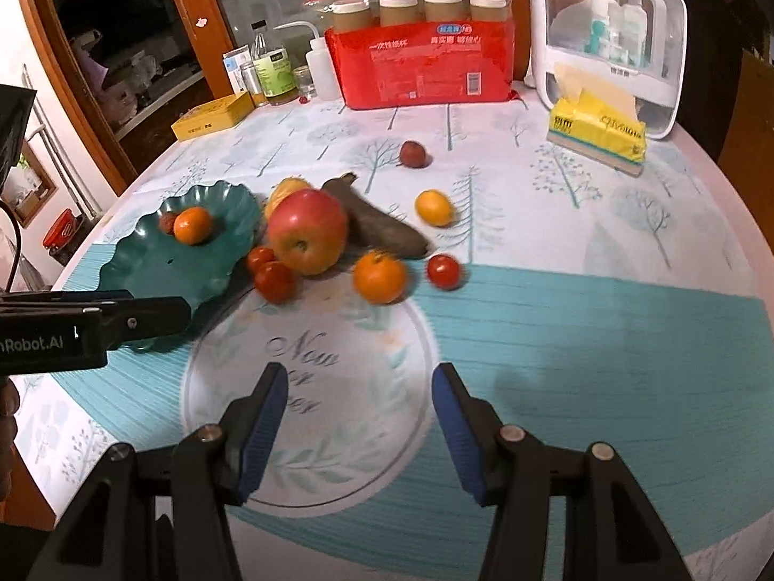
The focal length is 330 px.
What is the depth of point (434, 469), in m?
0.168
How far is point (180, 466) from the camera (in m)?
0.061
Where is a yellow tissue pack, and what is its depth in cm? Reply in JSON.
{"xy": [590, 127], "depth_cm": 28.9}
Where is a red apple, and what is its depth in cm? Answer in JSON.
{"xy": [309, 224], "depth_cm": 24.0}
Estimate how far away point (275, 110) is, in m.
0.592
